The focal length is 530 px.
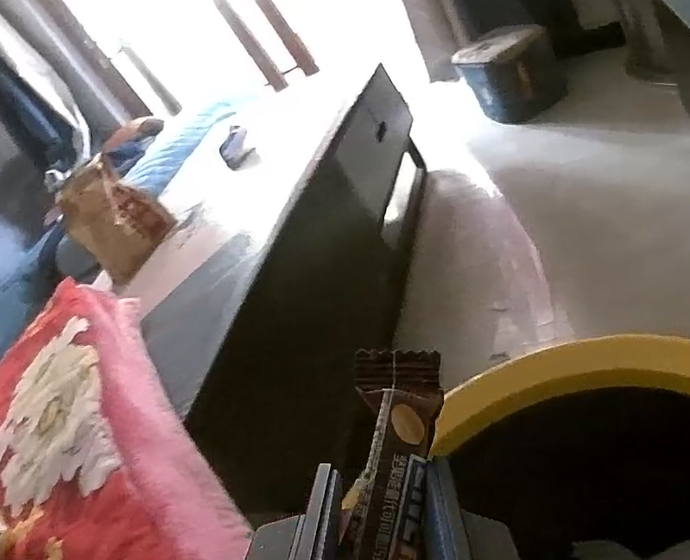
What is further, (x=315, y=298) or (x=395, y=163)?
(x=395, y=163)

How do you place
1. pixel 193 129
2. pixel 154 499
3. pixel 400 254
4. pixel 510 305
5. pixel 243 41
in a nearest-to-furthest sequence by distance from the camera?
pixel 154 499, pixel 510 305, pixel 400 254, pixel 193 129, pixel 243 41

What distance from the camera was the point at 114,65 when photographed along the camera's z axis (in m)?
2.51

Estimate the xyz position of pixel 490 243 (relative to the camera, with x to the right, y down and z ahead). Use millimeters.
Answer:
(339, -90, 1224)

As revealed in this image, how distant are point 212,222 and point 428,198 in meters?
0.71

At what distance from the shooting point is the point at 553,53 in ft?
4.94

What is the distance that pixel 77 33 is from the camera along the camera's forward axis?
236.9 cm

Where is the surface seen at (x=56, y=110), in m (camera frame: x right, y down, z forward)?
(-1.460, -0.910, 2.338)

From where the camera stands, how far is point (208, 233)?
3.295ft

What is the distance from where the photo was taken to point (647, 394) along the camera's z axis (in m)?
0.23

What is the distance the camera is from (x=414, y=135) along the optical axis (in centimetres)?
187.1

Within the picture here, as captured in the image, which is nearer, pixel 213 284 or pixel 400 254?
pixel 213 284

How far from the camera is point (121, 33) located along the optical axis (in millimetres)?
2407

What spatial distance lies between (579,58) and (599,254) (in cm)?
108.7

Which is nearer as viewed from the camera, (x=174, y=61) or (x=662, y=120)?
(x=662, y=120)

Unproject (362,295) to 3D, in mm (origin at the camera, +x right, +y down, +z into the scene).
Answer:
(34, 30, 1053)

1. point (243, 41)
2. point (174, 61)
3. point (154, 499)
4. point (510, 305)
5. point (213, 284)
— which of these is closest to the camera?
point (154, 499)

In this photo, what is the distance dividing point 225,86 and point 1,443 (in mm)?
2267

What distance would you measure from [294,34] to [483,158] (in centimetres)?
122.7

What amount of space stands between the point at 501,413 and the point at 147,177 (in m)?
1.70

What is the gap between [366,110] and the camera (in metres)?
1.28

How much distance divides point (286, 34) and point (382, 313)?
168.9cm

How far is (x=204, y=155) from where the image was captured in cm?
156.0
